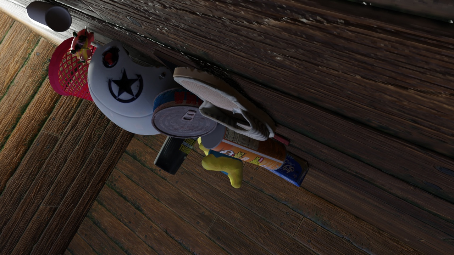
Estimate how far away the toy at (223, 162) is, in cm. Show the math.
Opposite edges: (197, 141), (243, 169)
Physical size across the line of sight ≈ 16.0 cm
Apparent size = √((243 - 197)² + (169 - 141)²) = 54 px
Focal length ≈ 330 px
Depth = focal length × physical size / apparent size = 330 × 16.0 / 54 = 97.8 cm
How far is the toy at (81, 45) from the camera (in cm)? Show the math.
Opposite edges: (85, 28), (82, 62)
Physical size across the line of sight ≈ 8.0 cm
Apparent size = √((85 - 82)² + (62 - 28)²) = 34 px
Depth = focal length × physical size / apparent size = 330 × 8.0 / 34 = 77.6 cm
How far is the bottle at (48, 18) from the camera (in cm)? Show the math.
Opposite edges: (26, 6), (71, 24)
Physical size across the line of sight ≈ 10.6 cm
Apparent size = √((71 - 26)² + (24 - 6)²) = 48 px
Depth = focal length × physical size / apparent size = 330 × 10.6 / 48 = 72.9 cm
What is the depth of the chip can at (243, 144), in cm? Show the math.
Opposite edges: (201, 136), (283, 162)
Physical size across the line of sight ≈ 19.9 cm
Apparent size = √((283 - 201)² + (162 - 136)²) = 86 px
Depth = focal length × physical size / apparent size = 330 × 19.9 / 86 = 76.4 cm
